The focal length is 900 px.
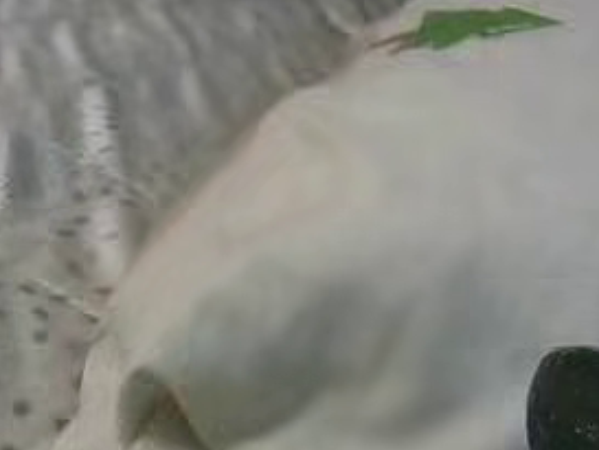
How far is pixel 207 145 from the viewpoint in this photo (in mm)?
512

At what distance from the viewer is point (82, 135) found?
480 millimetres

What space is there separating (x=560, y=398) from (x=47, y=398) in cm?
22.1

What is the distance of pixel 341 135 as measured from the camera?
243 millimetres

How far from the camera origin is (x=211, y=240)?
22.8 centimetres

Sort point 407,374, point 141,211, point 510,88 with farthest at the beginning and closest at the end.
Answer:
point 141,211
point 510,88
point 407,374

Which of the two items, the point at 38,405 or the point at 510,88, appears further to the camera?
the point at 38,405

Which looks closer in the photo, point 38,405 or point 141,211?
point 38,405

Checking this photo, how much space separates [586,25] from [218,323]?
0.469 ft

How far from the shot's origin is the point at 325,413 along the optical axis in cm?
21.4

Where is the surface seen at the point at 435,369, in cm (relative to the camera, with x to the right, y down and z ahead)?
(3.0, 3.3, 20.5)

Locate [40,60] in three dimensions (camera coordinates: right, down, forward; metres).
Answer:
(-0.162, -0.103, 0.560)

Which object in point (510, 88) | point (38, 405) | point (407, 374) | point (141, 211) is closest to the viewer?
point (407, 374)

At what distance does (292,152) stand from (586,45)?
0.088m

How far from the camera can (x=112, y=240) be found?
39.1cm

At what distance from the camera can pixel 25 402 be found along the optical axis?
282mm

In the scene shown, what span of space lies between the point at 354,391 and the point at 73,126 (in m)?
0.320

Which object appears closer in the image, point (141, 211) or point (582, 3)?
point (582, 3)

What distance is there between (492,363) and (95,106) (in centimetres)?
36.9

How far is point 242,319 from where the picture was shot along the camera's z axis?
0.699 ft

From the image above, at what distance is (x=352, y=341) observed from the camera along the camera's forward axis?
0.210 metres

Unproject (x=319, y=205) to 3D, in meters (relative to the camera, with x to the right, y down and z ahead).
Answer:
(0.005, -0.004, 0.220)
